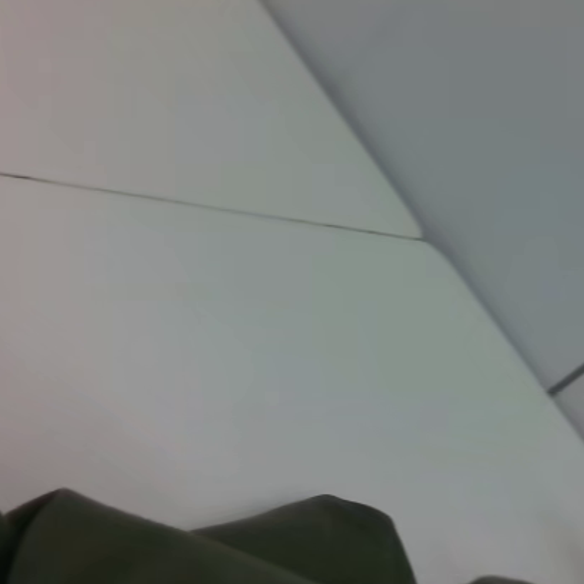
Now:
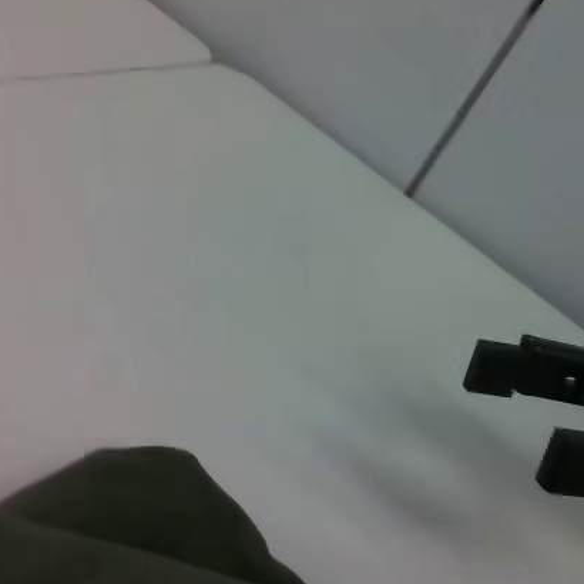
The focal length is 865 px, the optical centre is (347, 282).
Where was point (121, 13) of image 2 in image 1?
[366, 182]
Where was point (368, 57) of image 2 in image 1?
[551, 273]
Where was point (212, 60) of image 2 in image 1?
[422, 238]
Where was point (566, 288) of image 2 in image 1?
out of view
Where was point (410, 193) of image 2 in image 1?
[554, 393]
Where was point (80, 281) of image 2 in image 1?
[325, 388]
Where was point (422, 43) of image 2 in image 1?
out of view
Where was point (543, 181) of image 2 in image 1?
out of view
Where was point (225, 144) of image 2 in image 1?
[425, 309]
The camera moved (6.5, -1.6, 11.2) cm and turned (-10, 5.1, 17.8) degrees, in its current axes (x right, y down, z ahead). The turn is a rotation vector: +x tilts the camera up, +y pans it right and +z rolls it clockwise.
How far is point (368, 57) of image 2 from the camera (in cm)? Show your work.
In image 1: (551, 273)
Lens distortion: small
Without the rotation = (551, 273) rotated by (10, -5.1, -17.8) degrees = (440, 73)
Shift in x = 440 - 368 = 72 px
Pixels from centre = 440 - 347 = 93 px
Depth = (focal length · move right - pixels from centre · move ahead) / shift = (865 · 6.5 - 93 · 11.2) / 72 = (5622.5 - 1041.6) / 72 = 4580.9 / 72 = 63.6 cm
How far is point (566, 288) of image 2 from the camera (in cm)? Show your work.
In image 1: out of view, so can't triangulate
Depth ≈ 63.5 cm
